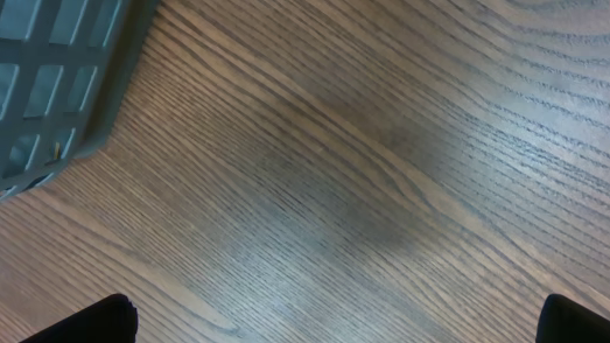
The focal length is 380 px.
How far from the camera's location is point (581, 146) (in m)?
0.196

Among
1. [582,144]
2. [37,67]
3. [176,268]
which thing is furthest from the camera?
[176,268]

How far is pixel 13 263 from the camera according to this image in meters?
0.310

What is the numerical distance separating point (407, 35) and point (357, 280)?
0.497 feet

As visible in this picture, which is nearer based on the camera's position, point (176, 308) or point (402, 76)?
point (402, 76)

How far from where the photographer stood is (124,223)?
0.278 m

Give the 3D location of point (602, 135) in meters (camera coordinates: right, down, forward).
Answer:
(0.161, -0.019, 0.193)

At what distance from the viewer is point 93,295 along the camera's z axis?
0.297 meters

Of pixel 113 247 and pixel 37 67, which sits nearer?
pixel 37 67

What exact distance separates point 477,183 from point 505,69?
0.212ft

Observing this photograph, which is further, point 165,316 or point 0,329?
point 0,329

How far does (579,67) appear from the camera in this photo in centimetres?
19.1

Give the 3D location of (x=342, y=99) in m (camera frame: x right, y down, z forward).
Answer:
(0.023, -0.042, 0.225)

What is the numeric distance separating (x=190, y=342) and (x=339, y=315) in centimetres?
11.7

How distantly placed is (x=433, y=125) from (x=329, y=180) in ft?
0.229

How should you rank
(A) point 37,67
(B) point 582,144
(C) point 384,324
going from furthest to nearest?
(C) point 384,324 → (B) point 582,144 → (A) point 37,67

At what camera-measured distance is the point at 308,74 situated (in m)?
0.228

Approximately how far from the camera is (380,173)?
0.226 meters

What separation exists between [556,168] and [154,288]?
27.7 centimetres

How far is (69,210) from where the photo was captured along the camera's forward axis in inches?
11.33

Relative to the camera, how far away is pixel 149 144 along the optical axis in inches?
10.31

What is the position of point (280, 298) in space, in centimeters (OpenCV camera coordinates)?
(-1.6, 8.6, 25.7)

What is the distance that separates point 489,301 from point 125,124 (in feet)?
0.860
